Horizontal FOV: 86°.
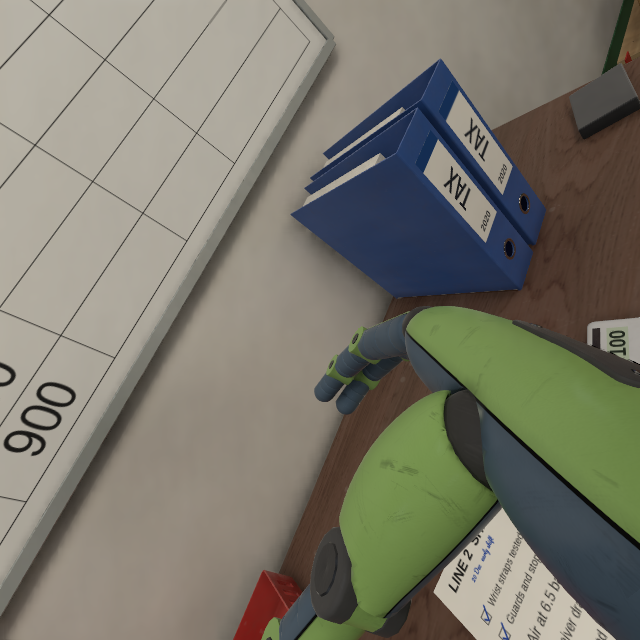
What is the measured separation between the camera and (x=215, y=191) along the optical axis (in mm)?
591

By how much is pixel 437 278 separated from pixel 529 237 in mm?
159

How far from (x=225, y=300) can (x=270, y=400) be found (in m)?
0.21

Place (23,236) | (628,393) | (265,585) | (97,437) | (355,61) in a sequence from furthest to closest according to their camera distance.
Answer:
1. (355,61)
2. (265,585)
3. (97,437)
4. (23,236)
5. (628,393)

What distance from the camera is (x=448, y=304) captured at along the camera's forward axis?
2.176ft

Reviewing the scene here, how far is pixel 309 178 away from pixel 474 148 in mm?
330

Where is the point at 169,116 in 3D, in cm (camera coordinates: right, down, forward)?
(-24.4, -33.1, 55.2)

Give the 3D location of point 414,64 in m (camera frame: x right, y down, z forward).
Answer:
(0.240, -0.649, 0.863)

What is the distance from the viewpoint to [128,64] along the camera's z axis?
20.51 inches

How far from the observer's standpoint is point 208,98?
22.99 inches

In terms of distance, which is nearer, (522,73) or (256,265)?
(256,265)

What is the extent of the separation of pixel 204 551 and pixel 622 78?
3.567 feet

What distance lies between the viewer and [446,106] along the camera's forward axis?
1.491 feet

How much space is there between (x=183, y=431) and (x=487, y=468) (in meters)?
0.60

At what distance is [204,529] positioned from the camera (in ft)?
1.96

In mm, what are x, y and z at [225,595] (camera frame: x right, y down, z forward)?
(-172, 501, 617)

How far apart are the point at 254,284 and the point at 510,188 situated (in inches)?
18.10

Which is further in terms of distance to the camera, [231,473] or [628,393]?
[231,473]

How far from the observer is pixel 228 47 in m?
0.60

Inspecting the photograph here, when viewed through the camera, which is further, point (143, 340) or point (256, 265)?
point (256, 265)

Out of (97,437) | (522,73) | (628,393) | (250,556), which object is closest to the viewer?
(628,393)

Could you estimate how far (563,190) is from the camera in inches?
23.16

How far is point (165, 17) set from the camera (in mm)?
548
